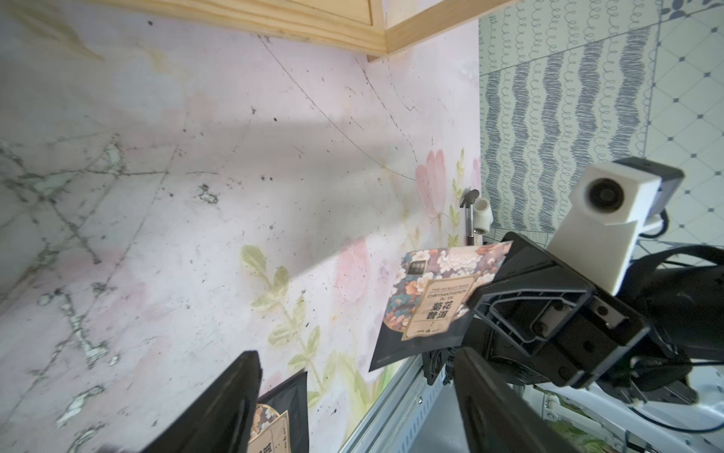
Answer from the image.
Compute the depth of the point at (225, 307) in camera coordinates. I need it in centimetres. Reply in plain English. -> It's roughly 16.9 centimetres from the lens.
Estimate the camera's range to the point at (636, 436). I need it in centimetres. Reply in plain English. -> It's 32.7 centimetres away.
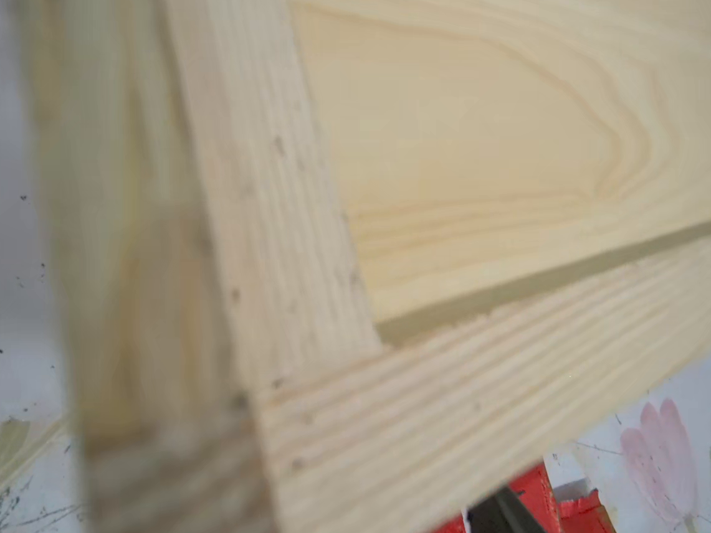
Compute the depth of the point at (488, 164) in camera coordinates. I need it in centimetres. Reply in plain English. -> It's roughly 6.7 centimetres from the lens.
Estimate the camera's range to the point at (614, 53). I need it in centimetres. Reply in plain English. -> It's 8.5 centimetres away.
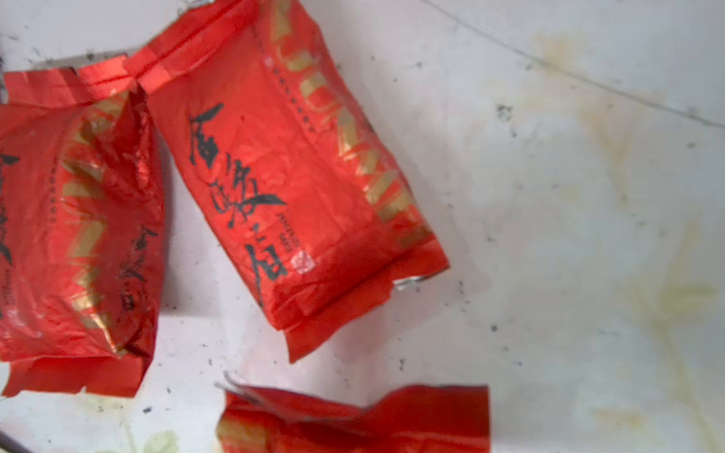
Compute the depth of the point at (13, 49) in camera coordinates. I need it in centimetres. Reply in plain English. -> It's roughly 14.0 centimetres from the lens.
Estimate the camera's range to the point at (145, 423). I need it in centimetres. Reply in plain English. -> It's 14.0 centimetres away.
